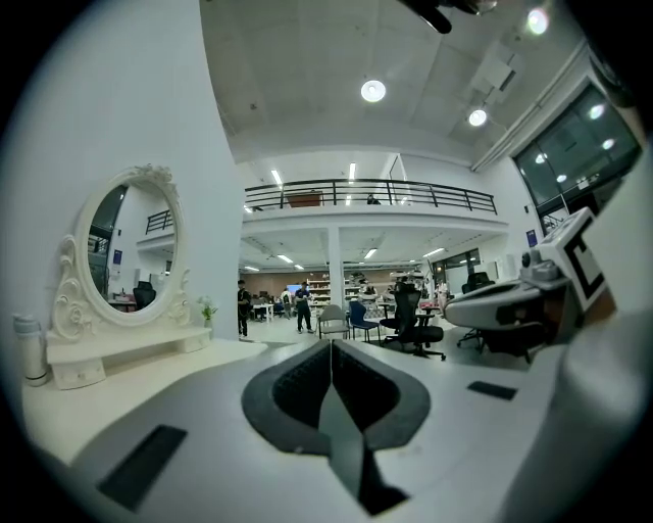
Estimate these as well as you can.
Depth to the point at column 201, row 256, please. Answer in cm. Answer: 80.4
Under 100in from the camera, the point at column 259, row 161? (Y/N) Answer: N.
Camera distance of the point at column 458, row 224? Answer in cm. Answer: 321.2
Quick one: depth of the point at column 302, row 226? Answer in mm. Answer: 3372
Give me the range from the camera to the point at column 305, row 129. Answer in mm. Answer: 3522
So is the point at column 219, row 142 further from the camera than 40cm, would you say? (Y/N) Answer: Y.
